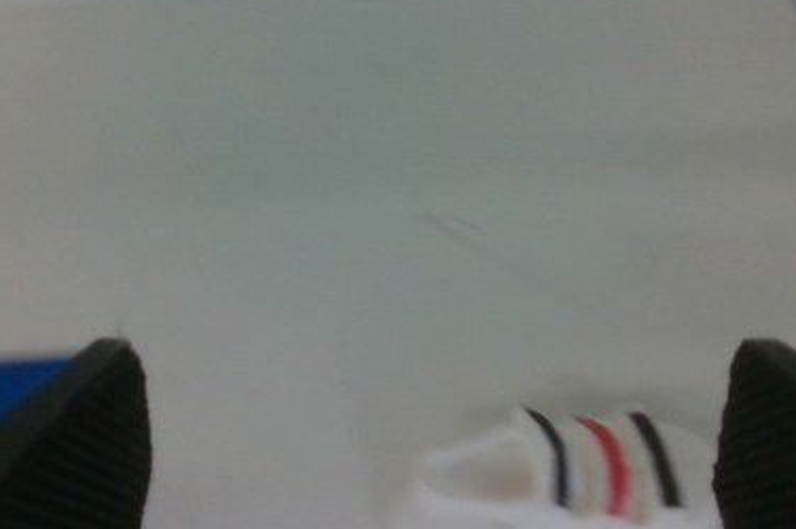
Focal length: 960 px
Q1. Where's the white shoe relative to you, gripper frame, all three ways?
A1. Right: 8.2cm, down: 18.7cm, forward: 21.8cm.

